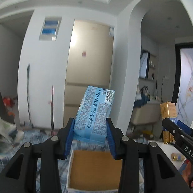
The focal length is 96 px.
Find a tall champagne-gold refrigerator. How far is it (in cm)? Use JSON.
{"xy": [88, 77], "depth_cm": 107.6}
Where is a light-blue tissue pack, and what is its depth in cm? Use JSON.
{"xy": [93, 115], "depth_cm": 11.1}
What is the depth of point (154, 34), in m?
1.500
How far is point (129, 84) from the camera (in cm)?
128.5
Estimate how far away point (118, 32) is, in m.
1.455
